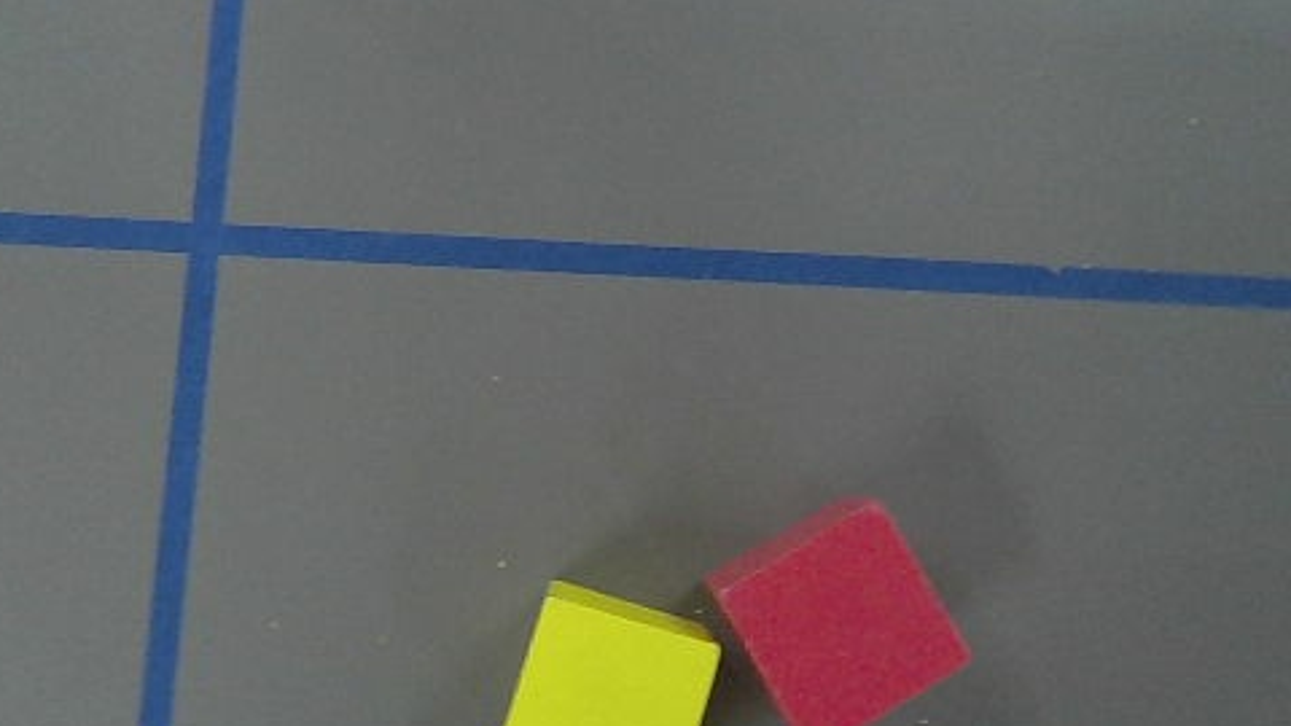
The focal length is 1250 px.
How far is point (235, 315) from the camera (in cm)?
38.2
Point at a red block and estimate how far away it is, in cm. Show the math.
Position in the image: (835, 609)
Opposite edges: (789, 534), (891, 708)
Size in pixels = sqrt((891 - 789)^2 + (708 - 534)^2) = 202 px
True size: about 5.0 cm
Distance from the camera = focal length * true size / size in pixels = 1250 * 5.0 / 202 = 30.9 cm
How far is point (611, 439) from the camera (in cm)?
37.6
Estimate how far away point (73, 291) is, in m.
0.383
